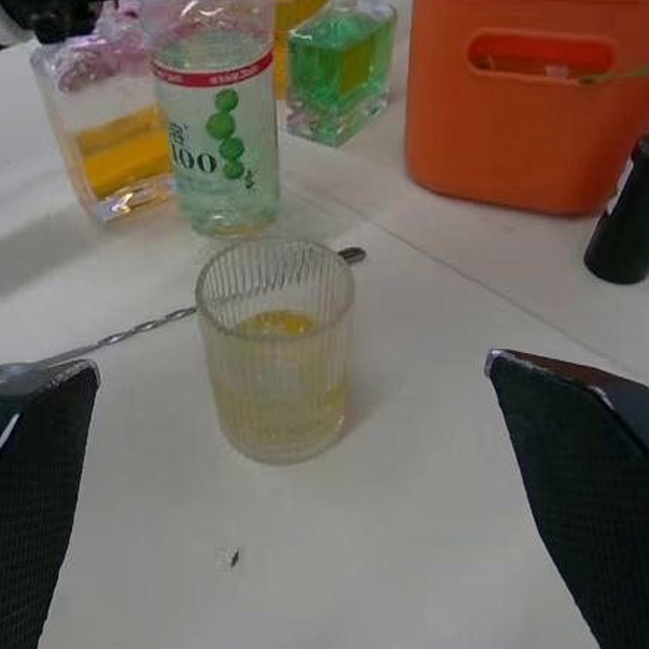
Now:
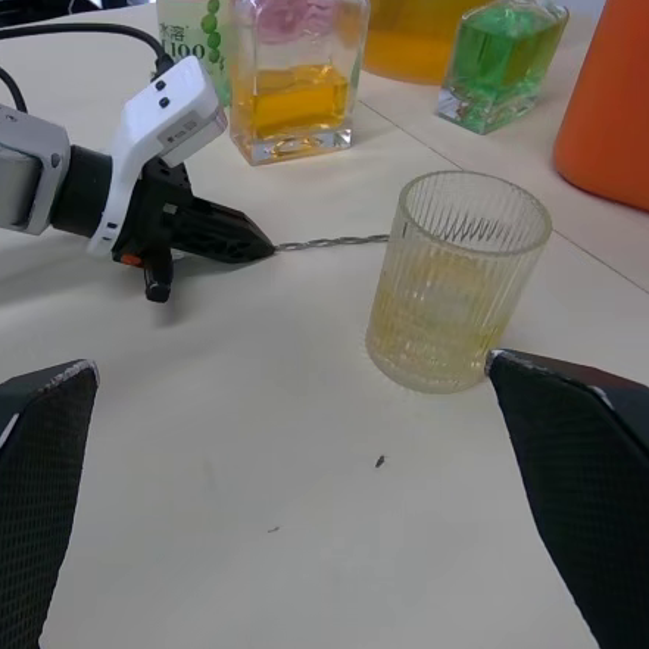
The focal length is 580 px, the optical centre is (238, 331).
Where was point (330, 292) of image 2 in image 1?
[180, 364]
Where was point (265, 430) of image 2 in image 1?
[114, 545]
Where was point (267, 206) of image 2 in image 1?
[115, 274]
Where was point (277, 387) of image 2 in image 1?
[126, 491]
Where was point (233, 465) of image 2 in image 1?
[80, 596]
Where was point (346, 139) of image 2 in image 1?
hidden
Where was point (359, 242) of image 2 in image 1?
hidden
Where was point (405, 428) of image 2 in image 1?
[260, 512]
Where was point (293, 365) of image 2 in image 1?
[142, 461]
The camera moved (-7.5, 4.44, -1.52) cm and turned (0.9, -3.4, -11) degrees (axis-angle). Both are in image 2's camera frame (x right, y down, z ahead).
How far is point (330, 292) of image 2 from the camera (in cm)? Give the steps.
Match in image 1: (180, 364)
Lens distortion: small
Corrected for the turn = (180, 364) rotated by (-0.9, 3.4, 11) degrees = (208, 365)
Parallax in x = 208 - 330 = -122 px
Pixels from centre = 208 - 238 = -30 px
Depth = (focal length * move right - pixels from centre * move ahead) / parallax = (580 * (-7.5) - (-30) * (-1.52)) / (-122) = (-4350 - 45.6) / (-122) = -4395.6 / (-122) = 36.0 cm
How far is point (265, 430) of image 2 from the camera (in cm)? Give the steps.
Match in image 1: (114, 545)
Lens distortion: small
Corrected for the turn = (114, 545) rotated by (-0.9, 3.4, 11) degrees = (110, 528)
Parallax in x = 110 - 265 = -155 px
Pixels from centre = 110 - 238 = -128 px
Depth = (focal length * move right - pixels from centre * move ahead) / parallax = (580 * (-7.5) - (-128) * (-1.52)) / (-155) = (-4350 - 194.56) / (-155) = -4544.56 / (-155) = 29.3 cm
